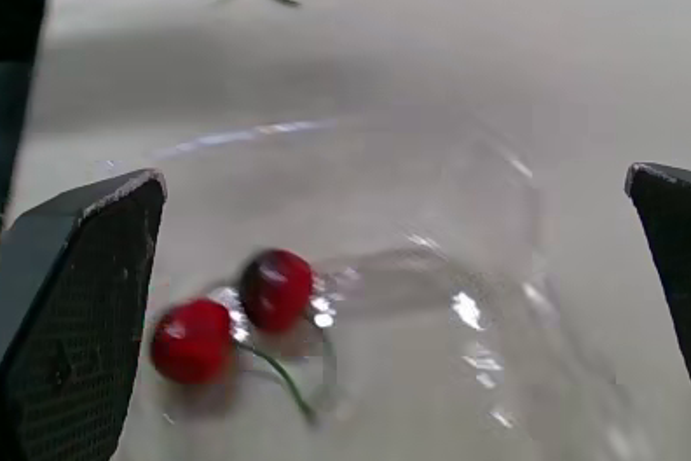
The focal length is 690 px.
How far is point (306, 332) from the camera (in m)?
0.277
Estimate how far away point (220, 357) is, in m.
0.253
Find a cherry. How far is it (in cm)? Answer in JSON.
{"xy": [191, 343], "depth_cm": 24.9}
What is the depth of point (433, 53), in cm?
37.9
